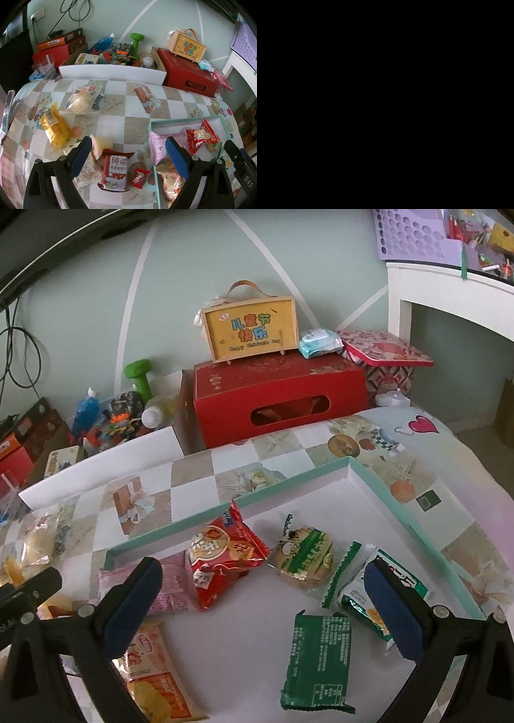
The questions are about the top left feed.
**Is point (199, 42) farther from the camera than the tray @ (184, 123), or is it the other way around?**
point (199, 42)

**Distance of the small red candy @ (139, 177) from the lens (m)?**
0.146m

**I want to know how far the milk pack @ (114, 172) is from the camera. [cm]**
14.0cm

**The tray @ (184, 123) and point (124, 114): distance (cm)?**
15.9cm

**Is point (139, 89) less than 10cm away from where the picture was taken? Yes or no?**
no

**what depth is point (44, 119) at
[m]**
0.151m

